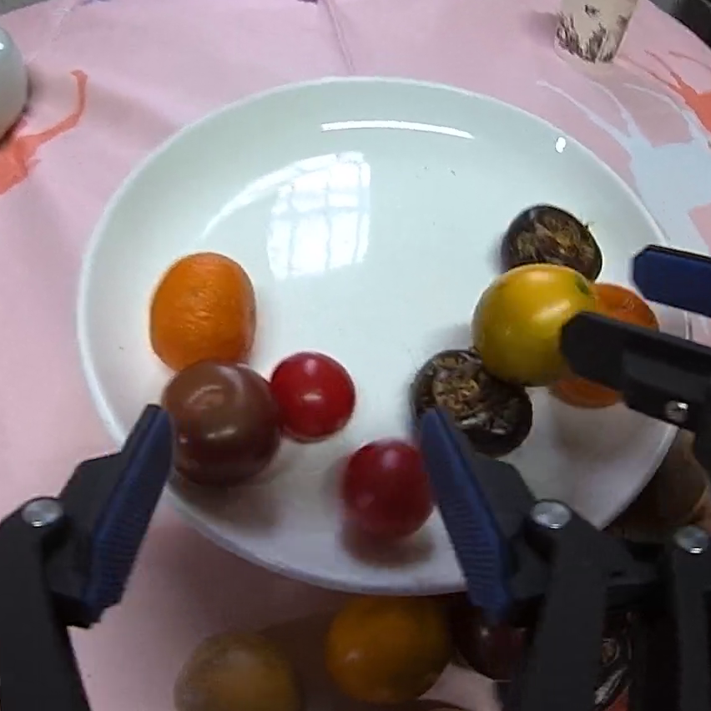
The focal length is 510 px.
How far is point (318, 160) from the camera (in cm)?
26.3
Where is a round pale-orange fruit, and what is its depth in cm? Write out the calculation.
Location: (204, 306)
Endpoints: (149, 317), (255, 301)
Size in pixels = √((255 - 149)² + (317 - 301)²) = 107 px
Real size ≈ 3.7 cm
Distance = focal length · real size / size in pixels = 510 · 3.7 / 107 = 17.6 cm
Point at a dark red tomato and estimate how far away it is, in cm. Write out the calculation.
Location: (310, 385)
Endpoints: (303, 352), (326, 437)
Size in pixels = √((326 - 303)² + (437 - 352)²) = 88 px
Real size ≈ 2.9 cm
Distance = focal length · real size / size in pixels = 510 · 2.9 / 88 = 16.8 cm
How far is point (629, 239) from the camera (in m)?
0.206
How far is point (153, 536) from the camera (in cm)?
16.2
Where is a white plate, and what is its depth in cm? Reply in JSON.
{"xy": [366, 201], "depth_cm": 24.9}
